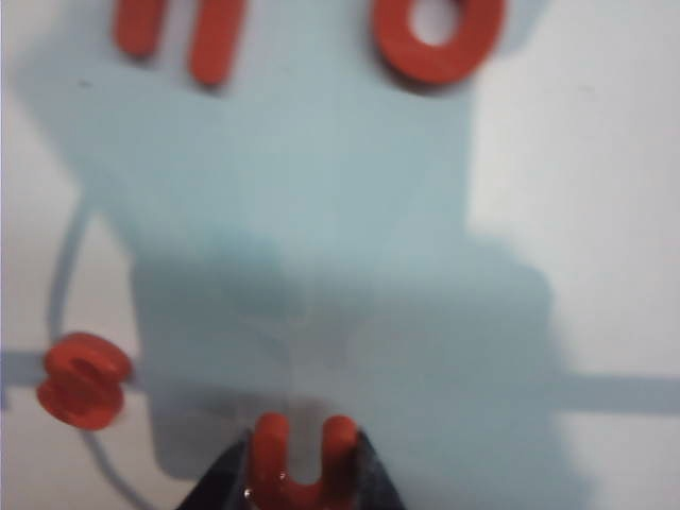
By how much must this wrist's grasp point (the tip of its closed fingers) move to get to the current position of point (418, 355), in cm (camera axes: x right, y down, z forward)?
(2.6, -1.3, 1.8)

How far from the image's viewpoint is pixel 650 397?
0.377 feet

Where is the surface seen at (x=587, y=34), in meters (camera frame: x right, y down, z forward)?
(0.046, -0.042, 0.092)

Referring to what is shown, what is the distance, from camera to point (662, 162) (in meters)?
0.10

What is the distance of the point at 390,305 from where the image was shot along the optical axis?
11.1cm

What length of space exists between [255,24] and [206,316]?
6.4 centimetres

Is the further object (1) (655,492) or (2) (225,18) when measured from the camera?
(1) (655,492)

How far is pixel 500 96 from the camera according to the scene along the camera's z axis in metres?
0.10

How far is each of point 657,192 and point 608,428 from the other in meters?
0.06

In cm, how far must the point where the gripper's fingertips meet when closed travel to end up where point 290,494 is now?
1.4

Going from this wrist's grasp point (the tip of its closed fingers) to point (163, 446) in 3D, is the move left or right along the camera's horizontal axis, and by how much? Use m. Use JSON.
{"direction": "left", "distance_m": 0.038}

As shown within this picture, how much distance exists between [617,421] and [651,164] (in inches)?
2.43

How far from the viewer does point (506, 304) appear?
10.9 cm

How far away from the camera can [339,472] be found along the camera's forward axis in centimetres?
10.0

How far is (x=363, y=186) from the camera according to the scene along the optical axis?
0.10 meters

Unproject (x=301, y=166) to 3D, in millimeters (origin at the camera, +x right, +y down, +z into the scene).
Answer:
(-9, -18, 102)

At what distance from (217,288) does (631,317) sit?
0.09 metres

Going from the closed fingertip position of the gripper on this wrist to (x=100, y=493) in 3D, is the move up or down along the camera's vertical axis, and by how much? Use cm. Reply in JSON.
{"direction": "down", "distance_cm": 2.8}

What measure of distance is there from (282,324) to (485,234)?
50 millimetres

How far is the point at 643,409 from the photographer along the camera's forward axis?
0.12 m

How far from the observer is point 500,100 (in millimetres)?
96

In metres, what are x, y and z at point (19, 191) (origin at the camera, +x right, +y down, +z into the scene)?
(-0.071, -0.014, 0.106)

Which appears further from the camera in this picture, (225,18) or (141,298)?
(141,298)

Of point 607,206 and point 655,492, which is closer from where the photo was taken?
point 607,206
